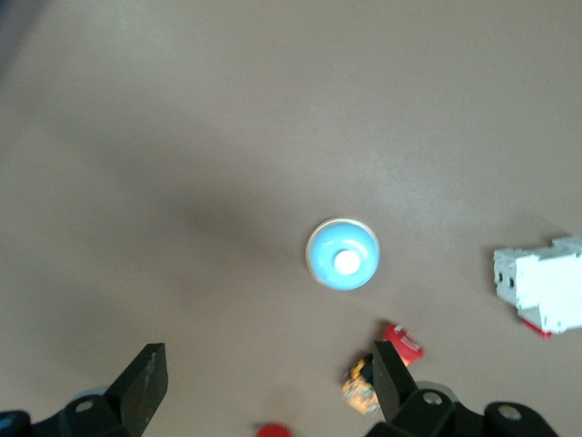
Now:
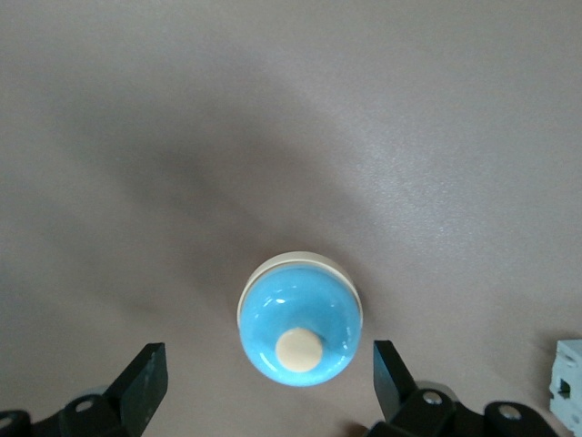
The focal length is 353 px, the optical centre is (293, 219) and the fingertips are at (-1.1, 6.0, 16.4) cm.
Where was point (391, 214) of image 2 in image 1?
[386, 189]
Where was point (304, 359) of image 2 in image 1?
[349, 265]
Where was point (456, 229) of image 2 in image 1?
[424, 193]
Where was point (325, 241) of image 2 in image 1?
[351, 210]
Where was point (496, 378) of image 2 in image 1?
[461, 279]
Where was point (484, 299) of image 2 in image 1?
[446, 232]
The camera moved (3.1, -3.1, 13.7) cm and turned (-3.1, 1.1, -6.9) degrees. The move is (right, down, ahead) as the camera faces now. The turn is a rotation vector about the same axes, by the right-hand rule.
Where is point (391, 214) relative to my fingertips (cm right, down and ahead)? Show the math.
Same point in image 1: (386, 189)
Lens distortion: small
Corrected for the turn = (386, 189) rotated by (3.1, -1.1, 6.9) degrees = (383, 181)
Disparity in y = 181 - 214 = -33 px
Pixels from centre = 181 - 219 = -38 px
Depth = (focal length * move down - pixels from centre * move ahead) / disparity = (353 * (-3.1) - (-38) * 13.7) / (-33) = (-1094.3 - (-520.6)) / (-33) = -573.7 / (-33) = 17.4 cm
Right of the camera = (x - centre x) * depth / focal length = (391 - 293) * 17.4 / 353 = 4.8 cm
Down from the camera = (y - centre y) * depth / focal length = (214 - 219) * 17.4 / 353 = -0.2 cm
From the fingertips = (right, down, depth) - fingertips = (4.8, -0.2, 17.4) - (-1.1, 6.0, 16.4) = (5.9, -6.2, 1.0) cm
Would closing now pinch that exact spot? no
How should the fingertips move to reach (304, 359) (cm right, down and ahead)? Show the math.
Same point in image 1: (349, 265)
Lens distortion: small
Corrected for the turn = (349, 265) rotated by (3.1, -1.1, 6.9) degrees = (337, 252)
Disparity in y = 252 - 359 = -107 px
Pixels from centre = 252 - 219 = 33 px
Depth = (focal length * move down - pixels from centre * move ahead) / disparity = (353 * (-3.1) - 33 * 13.7) / (-107) = (-1094.3 - 452.1) / (-107) = -1546.4 / (-107) = 14.5 cm
Right of the camera = (x - centre x) * depth / focal length = (304 - 293) * 14.5 / 353 = 0.5 cm
Down from the camera = (y - centre y) * depth / focal length = (359 - 219) * 14.5 / 353 = 5.8 cm
From the fingertips = (right, down, depth) - fingertips = (0.5, 5.8, 14.5) - (-1.1, 6.0, 16.4) = (1.6, -0.2, -1.9) cm
Would closing now pinch that exact spot? yes
